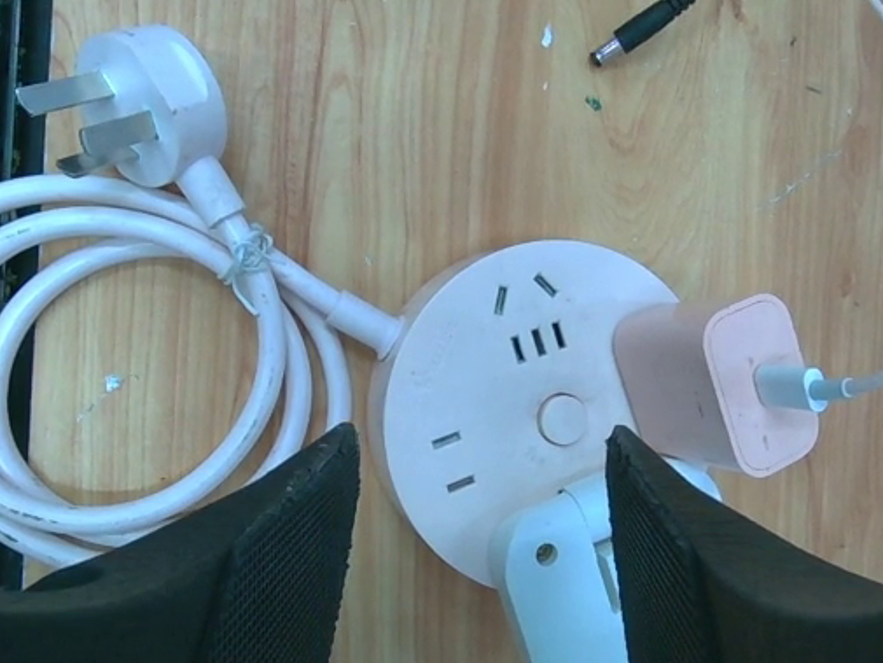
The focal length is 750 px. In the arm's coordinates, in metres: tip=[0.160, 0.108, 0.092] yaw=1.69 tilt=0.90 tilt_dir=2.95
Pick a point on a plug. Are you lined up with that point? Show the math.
Plug: at (144, 91)
Going straight down, the gripper lands at: (418, 416)
Error right in the image ~ -0.065 m
Error up in the image ~ 0.077 m
Image right, in the arm's axes = (cos(yaw), sin(yaw)) = (cos(1.69), sin(1.69)) = (-0.119, 0.993)
Image up, in the arm's axes = (-sin(yaw), cos(yaw)) = (-0.993, -0.119)
Move = error right * image right + error up * image up = -0.065 * (-0.119, 0.993) + 0.077 * (-0.993, -0.119) = (-0.069, -0.074) m
Goal = tip + move = (0.160, 0.108) + (-0.069, -0.074) = (0.091, 0.034) m
Distance to move = sqrt((-0.069)**2 + (-0.074)**2) = 0.101 m
Lined up (within 0.02 m)? 0.101 >= 0.02, so no
